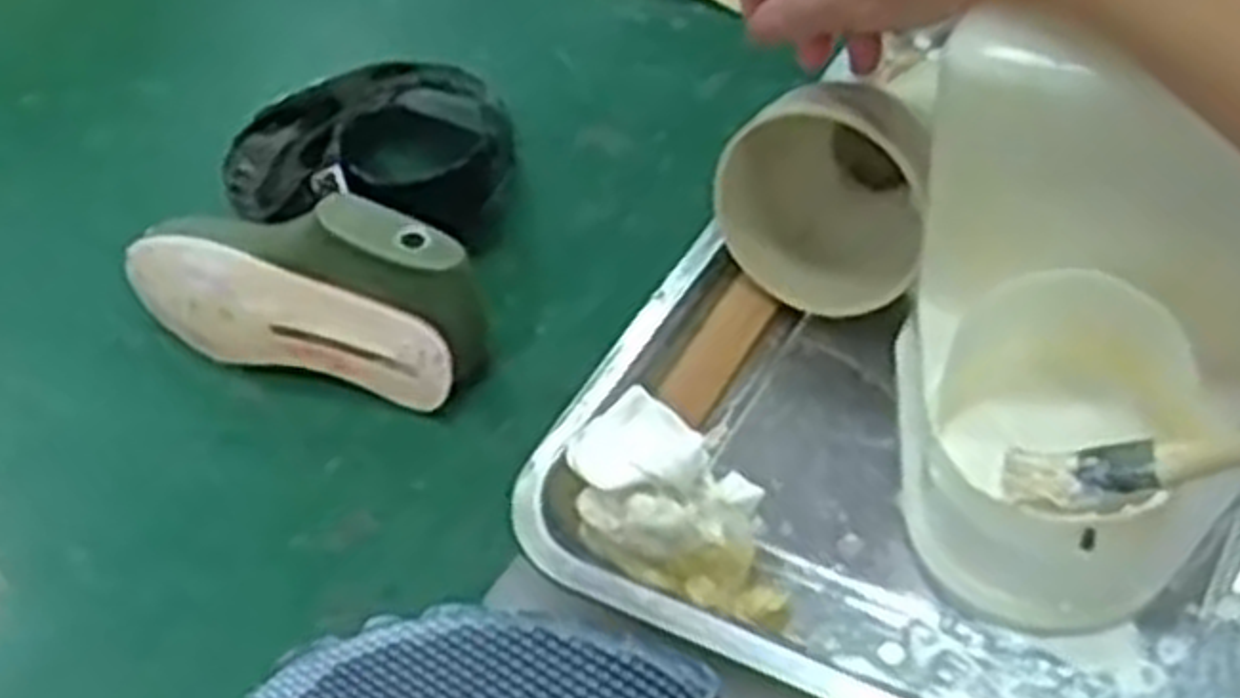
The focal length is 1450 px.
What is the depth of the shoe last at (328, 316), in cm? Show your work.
Opposite edges: (126, 248), (488, 337)
Real size ≈ 17.2 cm
Apparent size = √((488 − 126)² + (337 − 248)²) = 373 px
Distance from the camera = focal length × real size ÷ apparent size = 1450 × 17.2 ÷ 373 = 66.9 cm
